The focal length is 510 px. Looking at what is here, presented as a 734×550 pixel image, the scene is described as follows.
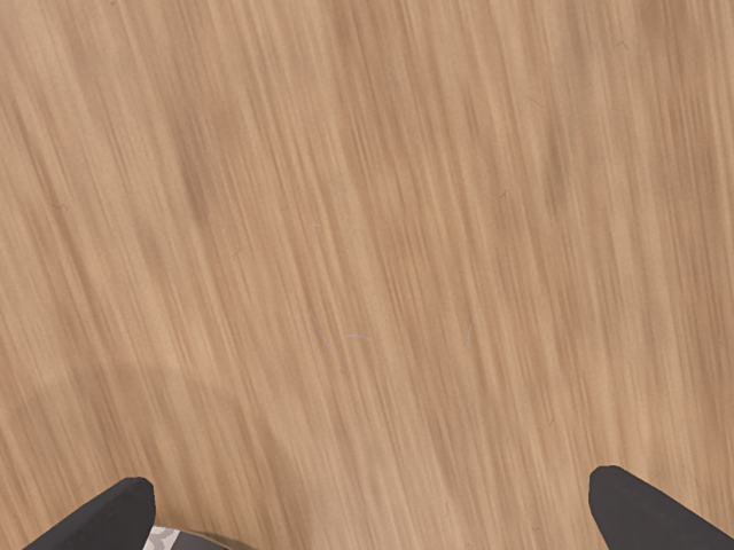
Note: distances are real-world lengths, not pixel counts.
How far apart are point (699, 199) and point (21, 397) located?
6.59 inches

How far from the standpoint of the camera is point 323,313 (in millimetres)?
122

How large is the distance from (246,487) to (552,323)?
86 millimetres

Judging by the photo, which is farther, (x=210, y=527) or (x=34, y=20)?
(x=210, y=527)

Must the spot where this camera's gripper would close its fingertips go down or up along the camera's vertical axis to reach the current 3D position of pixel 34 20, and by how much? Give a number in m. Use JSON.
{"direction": "up", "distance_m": 0.092}

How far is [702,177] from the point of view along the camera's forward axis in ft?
0.387

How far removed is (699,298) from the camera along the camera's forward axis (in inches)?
4.83

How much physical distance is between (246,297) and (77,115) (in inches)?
2.15

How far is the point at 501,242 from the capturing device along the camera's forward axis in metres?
0.120

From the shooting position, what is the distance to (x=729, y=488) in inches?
5.16

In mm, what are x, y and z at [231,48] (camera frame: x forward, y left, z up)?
(112, 30, 49)

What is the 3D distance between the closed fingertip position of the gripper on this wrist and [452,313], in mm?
49

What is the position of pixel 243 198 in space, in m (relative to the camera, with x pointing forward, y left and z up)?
(0.117, 0.028, 0.017)

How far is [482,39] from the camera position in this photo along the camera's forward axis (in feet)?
0.368

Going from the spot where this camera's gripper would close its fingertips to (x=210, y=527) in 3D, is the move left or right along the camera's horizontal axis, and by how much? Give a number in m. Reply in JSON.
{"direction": "left", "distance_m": 0.041}

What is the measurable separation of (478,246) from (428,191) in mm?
18

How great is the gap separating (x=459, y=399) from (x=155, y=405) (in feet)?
0.244

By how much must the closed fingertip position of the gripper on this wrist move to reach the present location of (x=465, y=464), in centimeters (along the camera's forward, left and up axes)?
(4.1, -2.4, -1.0)

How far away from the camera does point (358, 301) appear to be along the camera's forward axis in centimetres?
12.2

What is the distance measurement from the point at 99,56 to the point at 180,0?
22mm

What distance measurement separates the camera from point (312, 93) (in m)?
0.114

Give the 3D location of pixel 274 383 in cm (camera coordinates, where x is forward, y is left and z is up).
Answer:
(12.5, 2.2, -2.6)

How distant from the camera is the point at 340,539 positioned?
0.132 meters
